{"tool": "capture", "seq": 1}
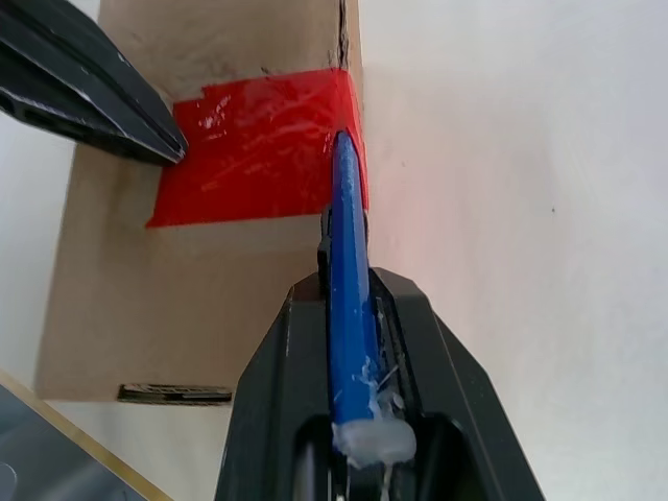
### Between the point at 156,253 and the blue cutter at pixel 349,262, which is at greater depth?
point at 156,253

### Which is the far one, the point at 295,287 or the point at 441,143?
point at 441,143

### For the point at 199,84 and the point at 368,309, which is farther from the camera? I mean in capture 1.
point at 199,84

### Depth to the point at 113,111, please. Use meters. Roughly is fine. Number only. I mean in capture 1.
0.11

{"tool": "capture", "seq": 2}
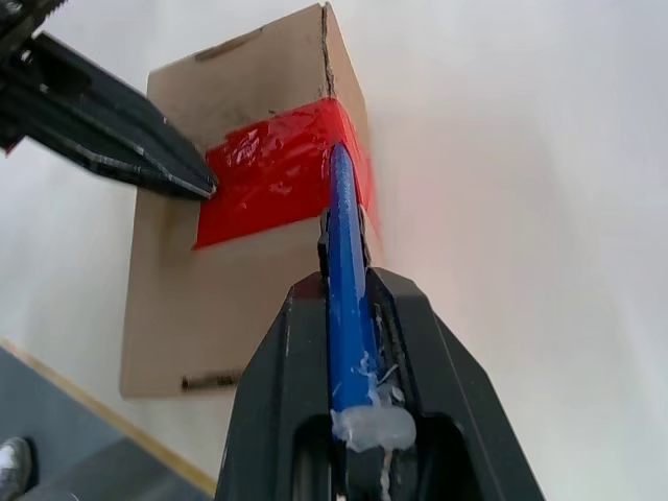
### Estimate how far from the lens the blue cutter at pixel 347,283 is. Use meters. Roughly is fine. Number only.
0.07

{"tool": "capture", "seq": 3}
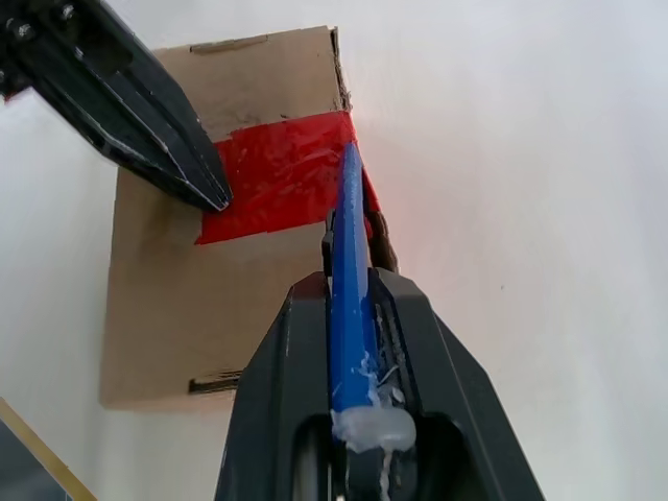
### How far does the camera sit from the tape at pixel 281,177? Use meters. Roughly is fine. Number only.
0.14

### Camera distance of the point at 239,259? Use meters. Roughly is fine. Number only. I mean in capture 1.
0.11

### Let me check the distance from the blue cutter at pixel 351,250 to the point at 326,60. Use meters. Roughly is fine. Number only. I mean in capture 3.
0.10

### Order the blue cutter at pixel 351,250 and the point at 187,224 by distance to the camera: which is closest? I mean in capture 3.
blue cutter at pixel 351,250

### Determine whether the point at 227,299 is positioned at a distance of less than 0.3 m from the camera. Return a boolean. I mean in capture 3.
True

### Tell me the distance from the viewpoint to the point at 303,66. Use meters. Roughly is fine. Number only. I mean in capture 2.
0.15

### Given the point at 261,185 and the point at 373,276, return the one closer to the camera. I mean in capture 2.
point at 373,276

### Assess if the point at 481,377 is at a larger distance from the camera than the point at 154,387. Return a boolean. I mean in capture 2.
False

